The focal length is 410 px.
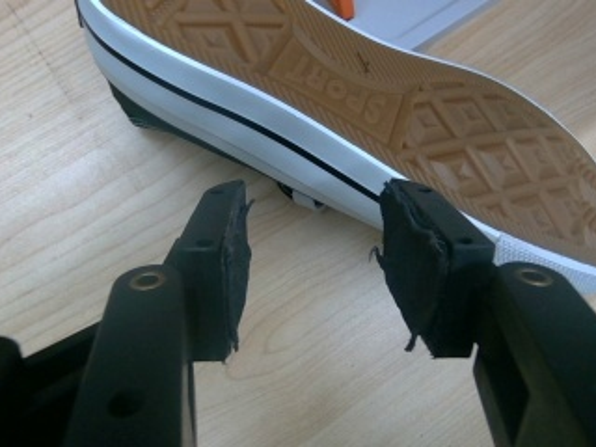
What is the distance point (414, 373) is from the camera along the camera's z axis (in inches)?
7.94

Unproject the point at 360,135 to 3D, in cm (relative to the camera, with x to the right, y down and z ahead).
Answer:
(2.1, -3.0, 13.7)

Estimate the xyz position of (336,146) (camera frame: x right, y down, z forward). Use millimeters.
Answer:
(12, -26, 134)

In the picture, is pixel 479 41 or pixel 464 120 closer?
pixel 464 120

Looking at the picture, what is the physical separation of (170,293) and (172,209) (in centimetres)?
13.9

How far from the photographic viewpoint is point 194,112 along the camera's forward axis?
140mm

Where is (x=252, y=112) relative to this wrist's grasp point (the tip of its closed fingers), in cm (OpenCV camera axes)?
(-1.8, -3.2, 2.7)

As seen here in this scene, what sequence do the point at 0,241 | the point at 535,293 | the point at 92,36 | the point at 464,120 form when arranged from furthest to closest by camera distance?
the point at 0,241 > the point at 464,120 > the point at 92,36 > the point at 535,293

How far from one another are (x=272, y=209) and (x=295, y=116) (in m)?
0.08

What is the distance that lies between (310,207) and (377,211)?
0.204ft

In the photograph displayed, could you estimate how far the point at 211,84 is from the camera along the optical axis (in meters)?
0.13

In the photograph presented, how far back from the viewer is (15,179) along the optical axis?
0.20m

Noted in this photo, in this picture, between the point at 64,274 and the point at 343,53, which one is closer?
the point at 343,53

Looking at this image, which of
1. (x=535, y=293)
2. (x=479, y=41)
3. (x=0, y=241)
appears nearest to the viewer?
(x=535, y=293)

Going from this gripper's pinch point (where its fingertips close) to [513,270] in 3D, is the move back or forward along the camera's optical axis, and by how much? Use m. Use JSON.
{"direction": "back", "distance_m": 0.030}

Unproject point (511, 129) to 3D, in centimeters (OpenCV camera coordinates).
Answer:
(8.8, -3.9, 16.8)

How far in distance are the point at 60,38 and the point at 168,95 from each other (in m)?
0.12

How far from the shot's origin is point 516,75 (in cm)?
22.7

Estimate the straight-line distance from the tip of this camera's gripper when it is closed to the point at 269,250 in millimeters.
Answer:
98

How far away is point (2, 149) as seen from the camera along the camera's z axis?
19.8 cm

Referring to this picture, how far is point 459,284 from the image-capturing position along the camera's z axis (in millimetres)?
82

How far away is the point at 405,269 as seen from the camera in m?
0.10

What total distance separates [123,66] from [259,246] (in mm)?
102

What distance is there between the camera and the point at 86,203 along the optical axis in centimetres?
19.8

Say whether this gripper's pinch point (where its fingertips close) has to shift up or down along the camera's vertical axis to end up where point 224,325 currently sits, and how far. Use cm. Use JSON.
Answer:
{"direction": "down", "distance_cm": 2.5}

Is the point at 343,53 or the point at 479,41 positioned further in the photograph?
the point at 479,41
